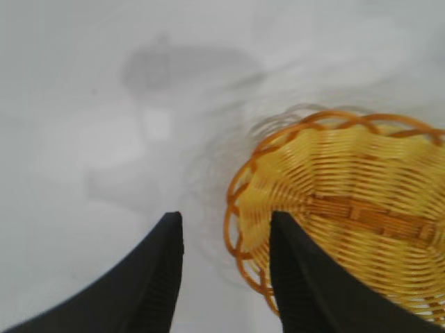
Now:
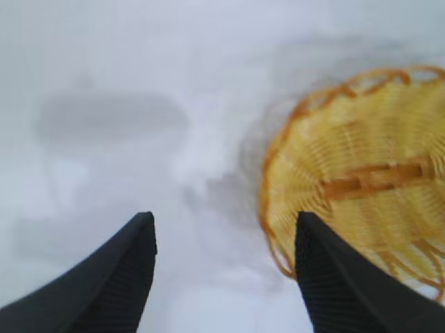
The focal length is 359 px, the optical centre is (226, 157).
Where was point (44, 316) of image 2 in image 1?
on the gripper
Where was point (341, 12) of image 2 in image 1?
out of view
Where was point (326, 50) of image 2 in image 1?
out of view
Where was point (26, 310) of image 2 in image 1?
on the gripper
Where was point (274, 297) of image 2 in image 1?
out of view
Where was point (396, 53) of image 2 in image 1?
out of view
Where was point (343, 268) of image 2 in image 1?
on the gripper
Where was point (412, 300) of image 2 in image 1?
on the gripper
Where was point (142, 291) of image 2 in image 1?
on the gripper
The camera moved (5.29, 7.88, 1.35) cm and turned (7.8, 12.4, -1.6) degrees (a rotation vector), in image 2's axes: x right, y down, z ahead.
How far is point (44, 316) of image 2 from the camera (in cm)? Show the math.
Same point in image 1: it moves with the camera, so can't triangulate
Depth ≈ 6.5 cm
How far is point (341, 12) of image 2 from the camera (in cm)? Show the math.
Same point in image 1: out of view, so can't triangulate
Depth ≈ 22.3 cm
